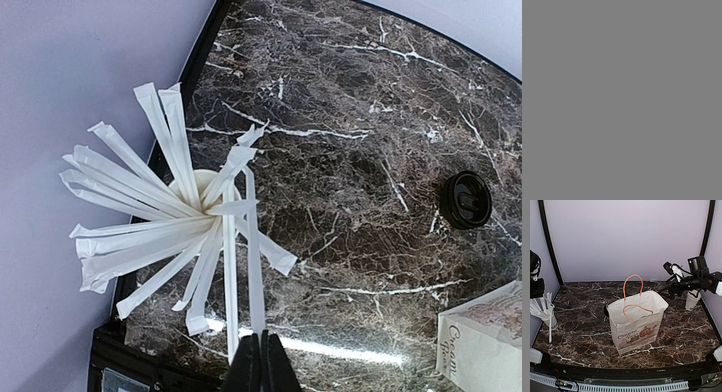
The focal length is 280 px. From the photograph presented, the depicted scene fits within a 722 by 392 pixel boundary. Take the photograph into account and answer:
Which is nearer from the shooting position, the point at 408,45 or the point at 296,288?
the point at 296,288

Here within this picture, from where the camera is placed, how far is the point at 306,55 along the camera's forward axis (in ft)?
1.375

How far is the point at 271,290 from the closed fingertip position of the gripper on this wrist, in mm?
295

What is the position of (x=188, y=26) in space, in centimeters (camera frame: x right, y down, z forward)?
(-11.1, -28.6, 40.2)

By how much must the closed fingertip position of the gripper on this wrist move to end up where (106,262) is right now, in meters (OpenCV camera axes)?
(-0.114, -0.005, 0.095)

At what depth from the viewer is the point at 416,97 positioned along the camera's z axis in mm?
406

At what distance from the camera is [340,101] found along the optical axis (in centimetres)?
40.8

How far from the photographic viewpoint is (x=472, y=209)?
0.345 metres

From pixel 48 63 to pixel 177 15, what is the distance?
0.251m

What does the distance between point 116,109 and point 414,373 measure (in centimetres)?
59.9

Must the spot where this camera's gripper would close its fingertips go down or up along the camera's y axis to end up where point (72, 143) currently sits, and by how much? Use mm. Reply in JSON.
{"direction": "up", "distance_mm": 111}

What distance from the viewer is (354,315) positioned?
367mm

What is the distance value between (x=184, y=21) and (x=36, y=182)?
338mm

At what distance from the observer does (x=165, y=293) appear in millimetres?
378

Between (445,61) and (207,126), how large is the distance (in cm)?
47.2

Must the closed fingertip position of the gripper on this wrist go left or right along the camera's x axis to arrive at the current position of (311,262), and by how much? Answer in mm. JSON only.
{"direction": "right", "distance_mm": 77}

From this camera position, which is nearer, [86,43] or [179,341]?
[86,43]

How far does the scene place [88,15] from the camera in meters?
0.205

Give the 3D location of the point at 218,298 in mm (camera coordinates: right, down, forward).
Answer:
(-51, 143, 376)

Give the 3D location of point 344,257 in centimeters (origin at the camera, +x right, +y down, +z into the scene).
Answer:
(12.9, 8.6, 37.9)

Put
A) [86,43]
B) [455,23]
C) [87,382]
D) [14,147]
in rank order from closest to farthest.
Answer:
[14,147]
[86,43]
[87,382]
[455,23]

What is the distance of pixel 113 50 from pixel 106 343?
426 millimetres

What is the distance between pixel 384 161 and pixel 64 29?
1.445ft

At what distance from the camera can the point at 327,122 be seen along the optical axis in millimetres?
404

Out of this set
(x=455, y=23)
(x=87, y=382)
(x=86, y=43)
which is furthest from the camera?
(x=455, y=23)

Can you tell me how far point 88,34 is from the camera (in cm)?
21.8

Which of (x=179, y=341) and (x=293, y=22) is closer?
(x=179, y=341)
